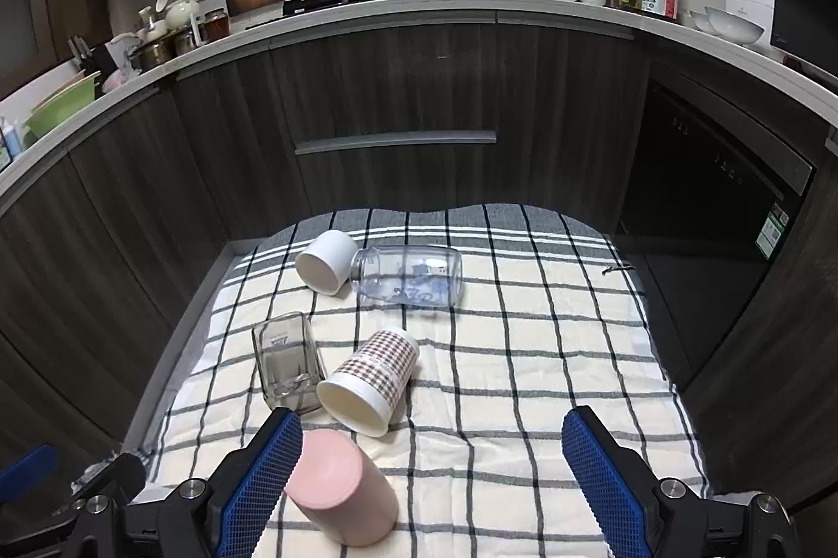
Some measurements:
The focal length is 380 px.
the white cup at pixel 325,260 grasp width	85mm
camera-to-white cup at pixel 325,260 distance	429mm
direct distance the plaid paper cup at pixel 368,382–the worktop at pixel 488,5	868mm
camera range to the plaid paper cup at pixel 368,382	310mm
